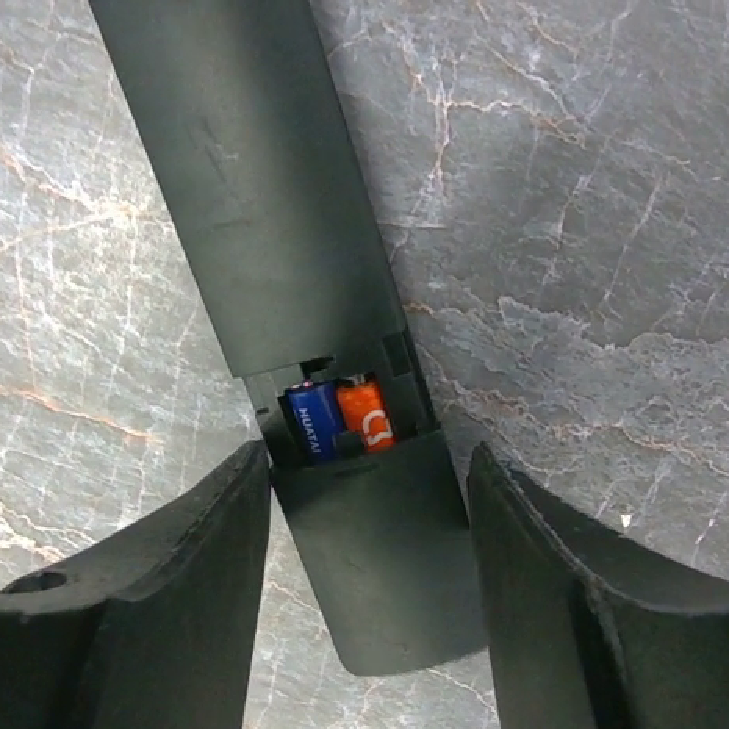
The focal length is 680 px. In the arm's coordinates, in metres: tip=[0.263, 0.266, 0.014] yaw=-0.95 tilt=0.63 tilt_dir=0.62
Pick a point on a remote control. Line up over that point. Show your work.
Remote control: pixel (233, 172)
Where the gripper would land: (369, 453)
Error right in the image ~ -0.024 m
Error up in the image ~ 0.059 m
Image right, in the arm's axes = (cos(yaw), sin(yaw)) = (cos(-0.95), sin(-0.95)) = (0.582, -0.813)
Image up, in the arm's axes = (-sin(yaw), cos(yaw)) = (0.813, 0.582)
Move = error right * image right + error up * image up = -0.024 * (0.582, -0.813) + 0.059 * (0.813, 0.582) = (0.034, 0.054) m
Target = tip + move = (0.263, 0.266) + (0.034, 0.054) = (0.297, 0.320) m
Length of the move = sqrt(0.034**2 + 0.054**2) = 0.064 m
Lined up before moving (within 0.02 m)? 0.064 >= 0.02, so no
